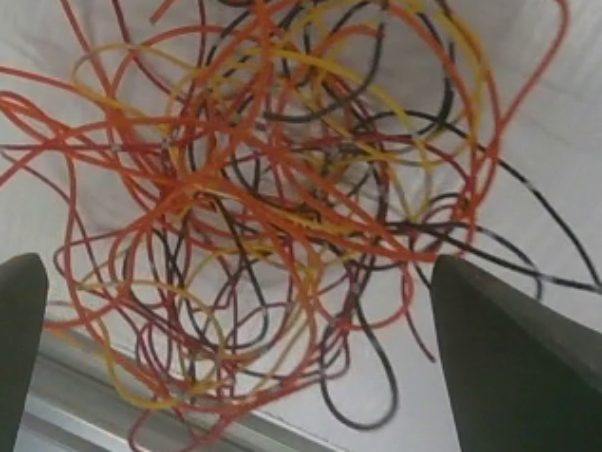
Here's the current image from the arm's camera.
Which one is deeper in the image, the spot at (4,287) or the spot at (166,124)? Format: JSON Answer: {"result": "spot at (166,124)"}
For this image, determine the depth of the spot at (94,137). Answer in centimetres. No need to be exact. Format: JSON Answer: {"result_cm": 23}
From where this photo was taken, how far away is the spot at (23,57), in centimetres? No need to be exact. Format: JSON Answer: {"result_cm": 22}
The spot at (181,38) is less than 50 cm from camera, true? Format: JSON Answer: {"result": true}
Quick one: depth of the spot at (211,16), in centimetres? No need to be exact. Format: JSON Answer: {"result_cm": 21}
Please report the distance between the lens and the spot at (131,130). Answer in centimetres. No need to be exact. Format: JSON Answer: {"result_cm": 23}
